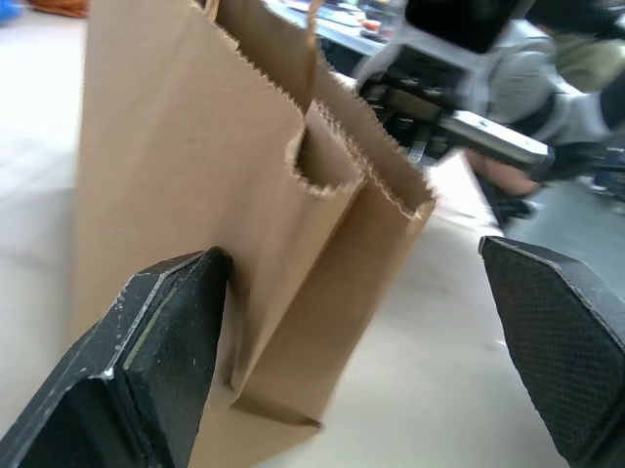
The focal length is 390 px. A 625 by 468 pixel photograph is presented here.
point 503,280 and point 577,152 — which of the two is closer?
point 503,280

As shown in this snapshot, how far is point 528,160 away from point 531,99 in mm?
152

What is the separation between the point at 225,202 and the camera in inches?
3.62

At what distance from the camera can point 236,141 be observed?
8.7 centimetres

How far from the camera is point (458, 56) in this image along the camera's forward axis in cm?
17.7

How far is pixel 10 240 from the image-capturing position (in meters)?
0.198

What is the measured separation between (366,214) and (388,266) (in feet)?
0.049

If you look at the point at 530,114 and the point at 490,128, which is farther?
the point at 530,114

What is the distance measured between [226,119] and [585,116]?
331 mm

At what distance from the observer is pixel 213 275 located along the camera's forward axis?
0.082 meters

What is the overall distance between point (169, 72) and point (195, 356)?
7.4cm

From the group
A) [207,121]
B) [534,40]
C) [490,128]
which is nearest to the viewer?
[207,121]

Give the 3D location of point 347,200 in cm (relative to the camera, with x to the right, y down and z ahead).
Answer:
(0.6, -0.6, 6.6)

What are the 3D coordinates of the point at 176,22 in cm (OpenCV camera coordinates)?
(-3.6, -5.6, 10.0)

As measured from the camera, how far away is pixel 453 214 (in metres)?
0.395

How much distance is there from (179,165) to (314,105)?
4.3 cm

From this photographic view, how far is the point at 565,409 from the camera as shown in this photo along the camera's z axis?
66 mm

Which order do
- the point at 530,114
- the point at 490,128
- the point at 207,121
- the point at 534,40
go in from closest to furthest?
1. the point at 207,121
2. the point at 490,128
3. the point at 534,40
4. the point at 530,114

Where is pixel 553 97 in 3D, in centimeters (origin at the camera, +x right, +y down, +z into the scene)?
(18.0, -10.4, 28.6)

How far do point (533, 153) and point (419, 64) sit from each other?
61 millimetres

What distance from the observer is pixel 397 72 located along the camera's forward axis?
0.162 m

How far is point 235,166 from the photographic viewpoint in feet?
0.289

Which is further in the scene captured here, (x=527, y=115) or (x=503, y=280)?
(x=527, y=115)
